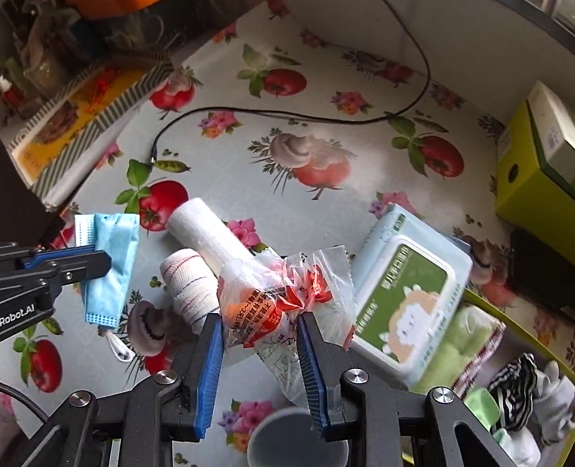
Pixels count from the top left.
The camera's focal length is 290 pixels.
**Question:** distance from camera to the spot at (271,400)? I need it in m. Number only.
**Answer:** 0.222

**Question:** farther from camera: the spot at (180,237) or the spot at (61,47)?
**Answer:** spot at (61,47)

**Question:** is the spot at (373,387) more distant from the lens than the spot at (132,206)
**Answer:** no

